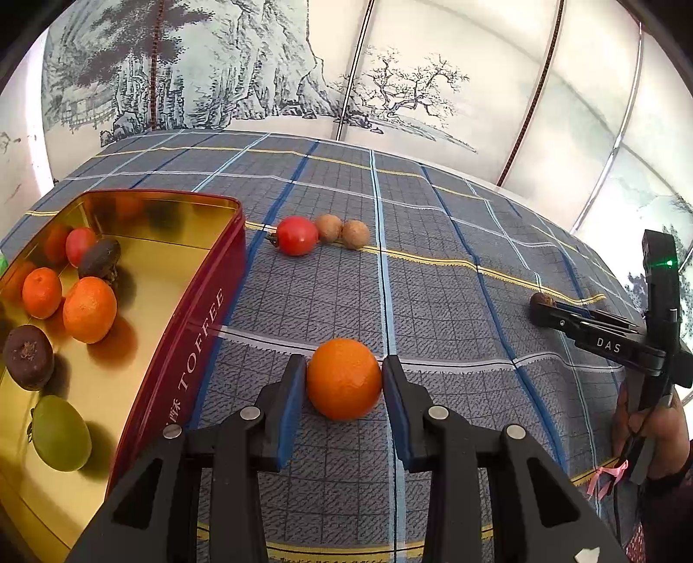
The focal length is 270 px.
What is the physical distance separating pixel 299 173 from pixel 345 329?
9.69 inches

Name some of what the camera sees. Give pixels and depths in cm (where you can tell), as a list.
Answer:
- red tomato (297,236): 18.9 cm
- green fruit (61,433)
- red TOFFEE tin (191,347): 10.5 cm

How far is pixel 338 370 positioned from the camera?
0.350ft

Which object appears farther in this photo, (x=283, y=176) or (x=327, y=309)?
(x=283, y=176)

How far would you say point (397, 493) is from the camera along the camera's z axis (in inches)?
4.04

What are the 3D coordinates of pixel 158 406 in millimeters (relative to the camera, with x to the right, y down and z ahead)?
(-69, 41, 74)

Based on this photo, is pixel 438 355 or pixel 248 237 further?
pixel 248 237

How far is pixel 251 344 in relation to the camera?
0.146 m

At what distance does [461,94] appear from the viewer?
489 millimetres

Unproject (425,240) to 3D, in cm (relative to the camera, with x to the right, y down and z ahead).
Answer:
(8.3, -5.5, 26.3)

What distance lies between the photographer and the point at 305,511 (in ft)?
0.295

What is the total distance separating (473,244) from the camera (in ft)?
0.935

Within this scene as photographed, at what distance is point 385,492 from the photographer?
10.3cm

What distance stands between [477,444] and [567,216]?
1099mm

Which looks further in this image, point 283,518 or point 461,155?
point 461,155

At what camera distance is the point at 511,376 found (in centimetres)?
16.4

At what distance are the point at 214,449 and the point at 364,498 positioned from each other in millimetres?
79

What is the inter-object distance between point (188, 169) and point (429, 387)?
0.375m
